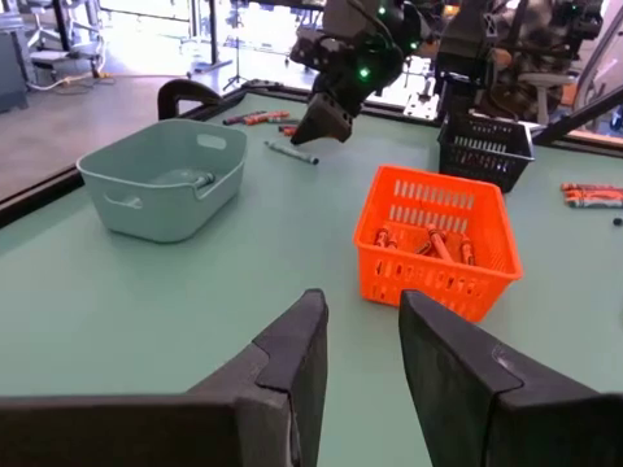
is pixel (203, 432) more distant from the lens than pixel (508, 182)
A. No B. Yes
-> A
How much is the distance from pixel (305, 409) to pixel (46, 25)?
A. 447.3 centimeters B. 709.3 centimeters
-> A
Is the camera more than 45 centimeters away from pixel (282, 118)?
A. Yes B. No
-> A
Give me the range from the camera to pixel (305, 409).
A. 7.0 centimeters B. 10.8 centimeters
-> A
